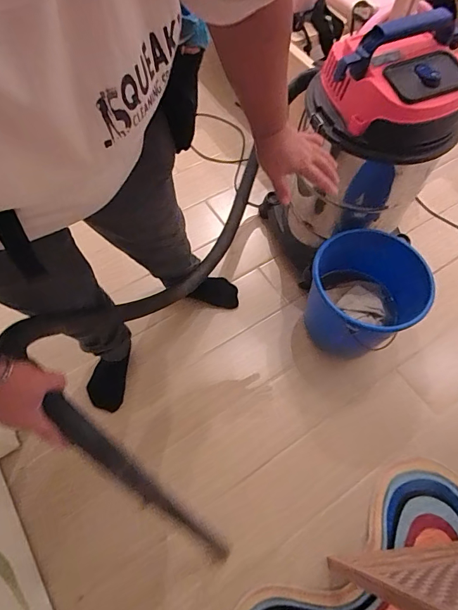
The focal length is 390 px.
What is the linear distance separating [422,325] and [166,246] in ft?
2.493

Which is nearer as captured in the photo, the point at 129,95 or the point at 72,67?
the point at 72,67

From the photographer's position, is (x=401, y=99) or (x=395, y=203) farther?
(x=395, y=203)

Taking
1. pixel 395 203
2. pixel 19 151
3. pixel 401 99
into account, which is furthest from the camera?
pixel 395 203

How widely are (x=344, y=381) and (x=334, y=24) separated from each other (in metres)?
1.079

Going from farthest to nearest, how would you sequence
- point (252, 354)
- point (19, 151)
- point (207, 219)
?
point (207, 219)
point (252, 354)
point (19, 151)

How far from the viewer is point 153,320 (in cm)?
107.4

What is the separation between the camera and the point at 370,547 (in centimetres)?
84.6

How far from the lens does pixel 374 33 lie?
2.240 ft

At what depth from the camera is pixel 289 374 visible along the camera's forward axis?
3.323ft

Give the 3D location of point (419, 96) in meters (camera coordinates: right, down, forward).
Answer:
(0.343, -0.375, 0.700)

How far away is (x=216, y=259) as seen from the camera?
105.8 cm

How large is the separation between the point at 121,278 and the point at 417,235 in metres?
0.969

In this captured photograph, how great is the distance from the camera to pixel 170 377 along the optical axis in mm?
1030

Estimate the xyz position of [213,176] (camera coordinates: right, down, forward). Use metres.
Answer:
(-0.054, -0.450, 1.347)

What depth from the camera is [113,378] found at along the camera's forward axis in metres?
0.981

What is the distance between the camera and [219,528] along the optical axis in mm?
877

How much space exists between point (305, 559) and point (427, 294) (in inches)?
24.97

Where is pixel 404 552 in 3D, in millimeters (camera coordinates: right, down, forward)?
(369, 522, 819)

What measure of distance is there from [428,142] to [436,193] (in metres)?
0.661

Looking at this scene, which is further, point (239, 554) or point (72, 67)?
point (239, 554)

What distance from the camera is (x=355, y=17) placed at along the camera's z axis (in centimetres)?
100.7
